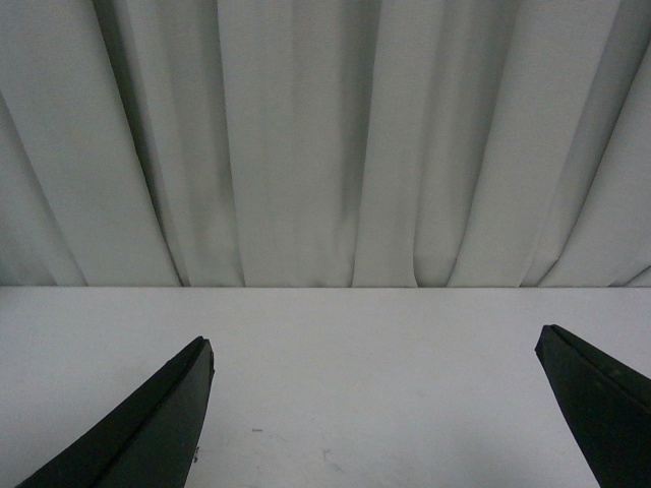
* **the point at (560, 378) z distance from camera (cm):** 9.0
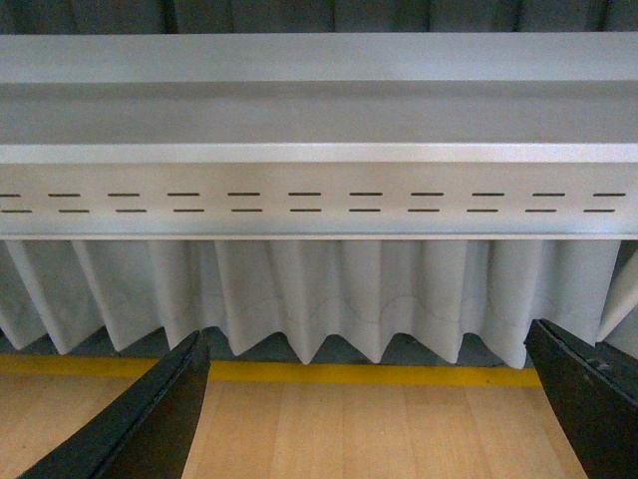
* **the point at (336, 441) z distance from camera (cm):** 68.7
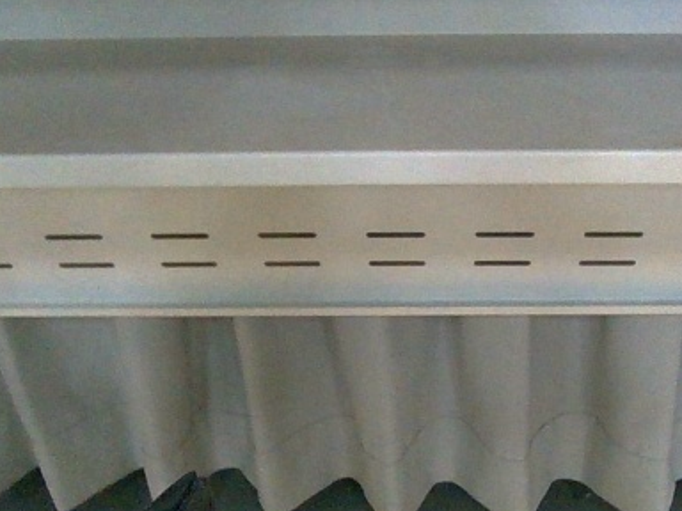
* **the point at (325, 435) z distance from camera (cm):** 77.2
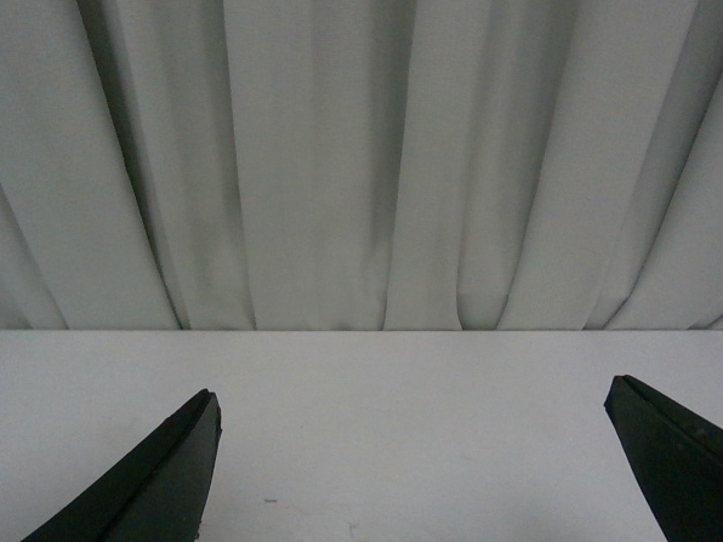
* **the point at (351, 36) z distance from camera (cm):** 37.2
